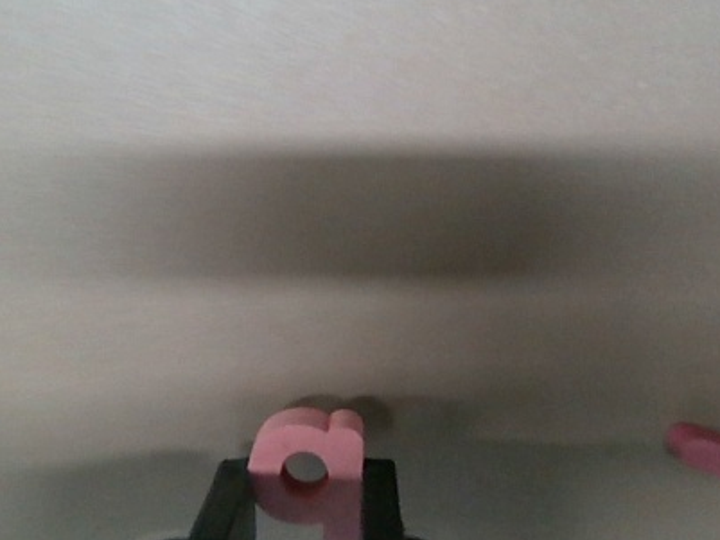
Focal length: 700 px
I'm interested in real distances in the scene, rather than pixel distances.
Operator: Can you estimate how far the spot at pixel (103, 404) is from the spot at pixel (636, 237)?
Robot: roughly 13.0 cm
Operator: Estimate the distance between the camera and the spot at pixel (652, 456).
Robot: Roughly 17.6 cm from the viewpoint.
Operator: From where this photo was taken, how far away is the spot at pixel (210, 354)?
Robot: Roughly 16.2 cm from the viewpoint.
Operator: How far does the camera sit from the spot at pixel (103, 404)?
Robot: Around 16.4 cm.
